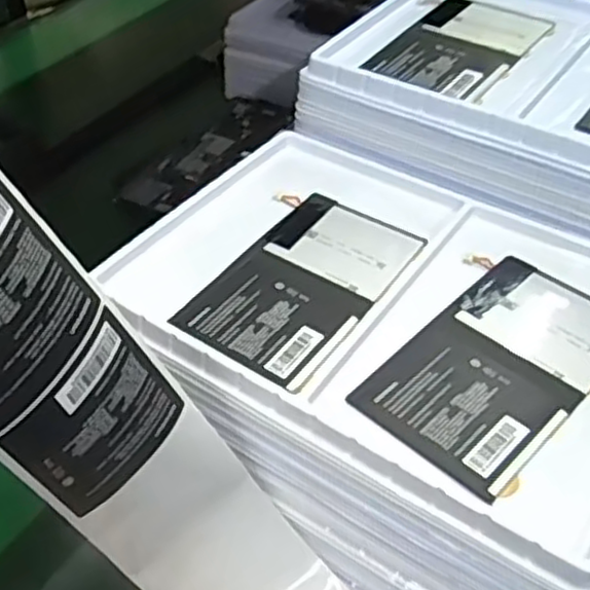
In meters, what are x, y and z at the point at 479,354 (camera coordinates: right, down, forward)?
(0.106, 0.035, 0.450)

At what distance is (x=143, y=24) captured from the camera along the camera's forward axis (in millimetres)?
1923

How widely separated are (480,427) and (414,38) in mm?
343

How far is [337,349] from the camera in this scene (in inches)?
17.42

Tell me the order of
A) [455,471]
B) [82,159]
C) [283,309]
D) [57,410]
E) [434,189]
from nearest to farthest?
[57,410] < [455,471] < [283,309] < [434,189] < [82,159]

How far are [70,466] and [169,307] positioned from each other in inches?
5.51

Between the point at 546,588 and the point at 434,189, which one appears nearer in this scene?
the point at 546,588

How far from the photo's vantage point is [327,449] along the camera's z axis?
401mm

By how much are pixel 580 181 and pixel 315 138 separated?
20.0cm

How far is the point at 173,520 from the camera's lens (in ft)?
1.371

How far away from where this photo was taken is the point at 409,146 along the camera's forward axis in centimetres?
57.1

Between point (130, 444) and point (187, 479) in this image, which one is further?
point (187, 479)

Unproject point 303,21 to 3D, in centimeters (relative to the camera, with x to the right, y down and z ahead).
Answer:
(0.8, -33.2, 92.2)

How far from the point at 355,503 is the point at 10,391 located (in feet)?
0.677

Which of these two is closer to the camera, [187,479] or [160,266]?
[187,479]

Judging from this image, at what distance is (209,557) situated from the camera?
17.05 inches

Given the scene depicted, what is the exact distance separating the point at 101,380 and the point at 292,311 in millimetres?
162

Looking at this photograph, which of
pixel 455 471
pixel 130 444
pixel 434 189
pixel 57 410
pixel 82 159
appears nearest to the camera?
pixel 57 410

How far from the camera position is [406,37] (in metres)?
0.622

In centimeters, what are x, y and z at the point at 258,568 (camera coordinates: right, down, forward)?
(-2.3, 16.6, 44.6)

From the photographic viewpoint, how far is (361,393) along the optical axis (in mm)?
415

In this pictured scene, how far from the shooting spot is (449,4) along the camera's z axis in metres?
0.663

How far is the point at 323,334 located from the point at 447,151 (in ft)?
0.614
